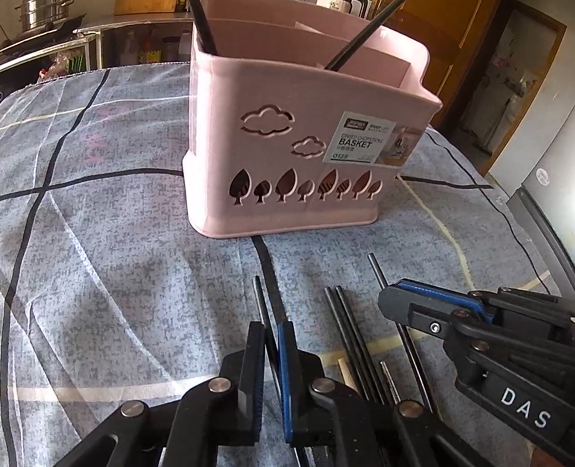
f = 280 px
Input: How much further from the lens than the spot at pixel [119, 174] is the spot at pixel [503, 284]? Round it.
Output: 0.03 metres
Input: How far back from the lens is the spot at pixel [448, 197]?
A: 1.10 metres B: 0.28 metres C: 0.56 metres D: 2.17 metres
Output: B: 0.28 metres
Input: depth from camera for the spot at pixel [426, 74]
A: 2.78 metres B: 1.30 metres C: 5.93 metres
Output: B: 1.30 metres
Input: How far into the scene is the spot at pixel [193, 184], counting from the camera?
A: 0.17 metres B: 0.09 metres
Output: A: 0.17 metres
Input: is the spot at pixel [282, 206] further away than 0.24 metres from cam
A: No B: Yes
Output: A: No
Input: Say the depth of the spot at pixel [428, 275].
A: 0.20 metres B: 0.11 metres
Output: A: 0.20 metres
